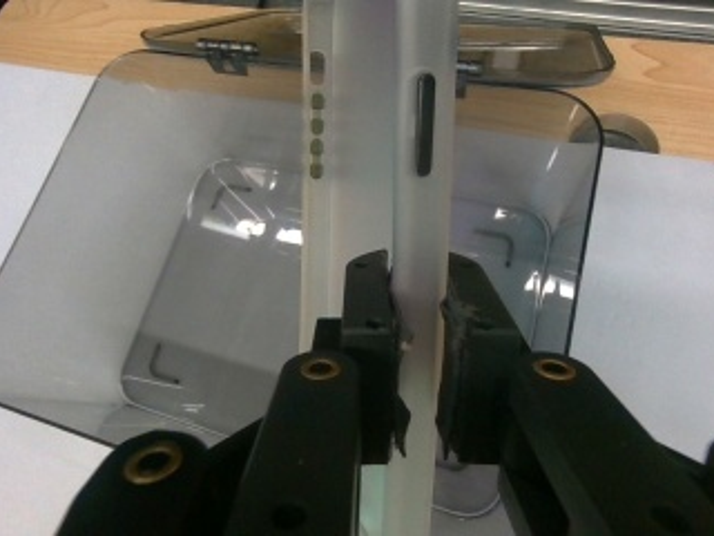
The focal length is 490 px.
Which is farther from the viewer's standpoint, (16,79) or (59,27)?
(59,27)

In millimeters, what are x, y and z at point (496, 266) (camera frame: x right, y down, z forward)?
(76, -1, 265)

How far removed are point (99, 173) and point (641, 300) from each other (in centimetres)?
28.3

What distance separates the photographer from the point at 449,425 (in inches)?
3.23

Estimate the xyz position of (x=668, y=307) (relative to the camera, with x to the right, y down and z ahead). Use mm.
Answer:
(157, 20, 241)

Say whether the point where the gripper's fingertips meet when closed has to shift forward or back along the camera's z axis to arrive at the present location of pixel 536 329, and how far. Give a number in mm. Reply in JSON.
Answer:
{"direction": "forward", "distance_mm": 138}

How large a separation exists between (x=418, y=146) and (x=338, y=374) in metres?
0.040

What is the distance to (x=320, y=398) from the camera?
0.218 ft

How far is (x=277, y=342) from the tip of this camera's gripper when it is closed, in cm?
17.7

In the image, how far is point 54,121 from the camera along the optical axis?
37.1cm

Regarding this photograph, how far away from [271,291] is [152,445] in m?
0.229

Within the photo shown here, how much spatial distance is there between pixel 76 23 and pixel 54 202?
0.300m

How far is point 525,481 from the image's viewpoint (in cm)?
7.1

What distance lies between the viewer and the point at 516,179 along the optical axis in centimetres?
27.9

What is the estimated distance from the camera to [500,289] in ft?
0.855

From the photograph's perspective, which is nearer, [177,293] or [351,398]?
[351,398]

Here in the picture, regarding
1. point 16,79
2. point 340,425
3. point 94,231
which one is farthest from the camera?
point 16,79

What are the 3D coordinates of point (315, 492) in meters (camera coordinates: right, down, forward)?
(-0.004, 0.024, 0.051)

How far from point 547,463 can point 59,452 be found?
310 millimetres

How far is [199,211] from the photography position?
0.317m

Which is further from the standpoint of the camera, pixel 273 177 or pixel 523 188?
pixel 273 177

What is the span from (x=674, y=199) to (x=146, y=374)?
31.3cm

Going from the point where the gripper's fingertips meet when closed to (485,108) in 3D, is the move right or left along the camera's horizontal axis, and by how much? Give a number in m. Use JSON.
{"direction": "right", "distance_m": 0.044}

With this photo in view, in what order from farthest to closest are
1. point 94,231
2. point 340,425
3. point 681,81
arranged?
point 681,81
point 94,231
point 340,425

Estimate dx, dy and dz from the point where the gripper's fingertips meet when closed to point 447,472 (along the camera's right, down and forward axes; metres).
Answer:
(0.035, 0.094, 0.124)

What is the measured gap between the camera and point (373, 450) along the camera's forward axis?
0.266 feet

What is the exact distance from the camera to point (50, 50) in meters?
0.426
